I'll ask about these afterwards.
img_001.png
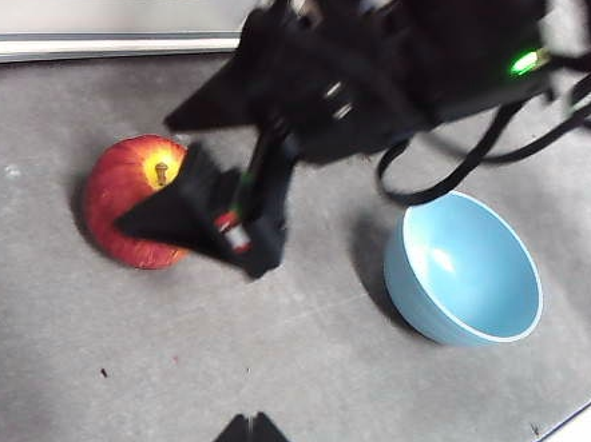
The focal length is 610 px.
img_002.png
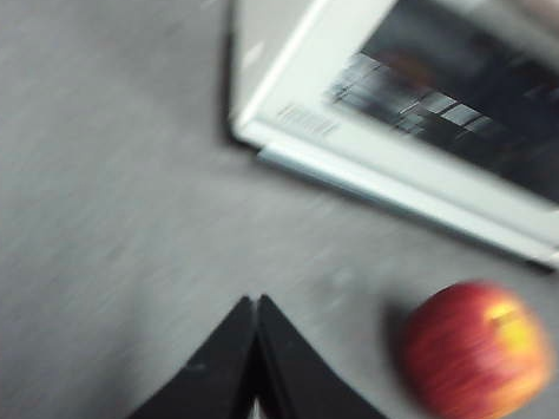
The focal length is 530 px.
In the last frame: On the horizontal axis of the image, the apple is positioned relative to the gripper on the right.
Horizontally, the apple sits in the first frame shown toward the left.
